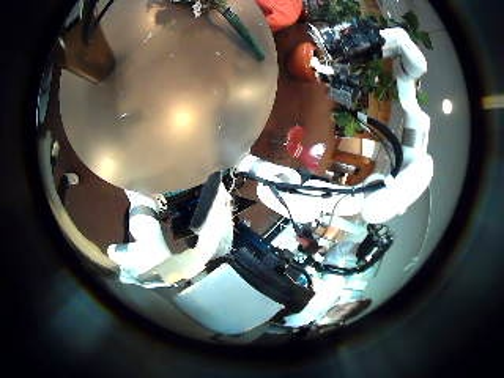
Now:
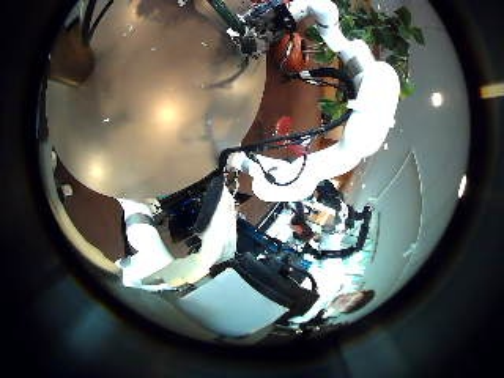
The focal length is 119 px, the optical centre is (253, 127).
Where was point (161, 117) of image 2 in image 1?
[174, 119]
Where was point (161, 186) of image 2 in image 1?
[169, 183]
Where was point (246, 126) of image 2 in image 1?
[256, 133]
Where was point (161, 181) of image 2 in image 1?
[169, 178]
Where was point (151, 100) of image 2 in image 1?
[167, 102]
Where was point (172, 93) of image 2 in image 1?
[186, 97]
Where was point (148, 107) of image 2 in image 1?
[164, 109]
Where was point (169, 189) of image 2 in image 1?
[176, 187]
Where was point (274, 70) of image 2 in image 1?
[288, 79]
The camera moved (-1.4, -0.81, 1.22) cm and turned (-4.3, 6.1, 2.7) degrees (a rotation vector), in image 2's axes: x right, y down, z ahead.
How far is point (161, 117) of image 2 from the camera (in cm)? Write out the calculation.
Same point in image 1: (174, 119)
Lens distortion: too large to triangulate
Depth by eye ≈ 26.1 cm
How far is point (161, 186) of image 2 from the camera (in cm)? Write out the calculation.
Same point in image 1: (169, 183)
Lens distortion: too large to triangulate
Depth by eye ≈ 27.3 cm
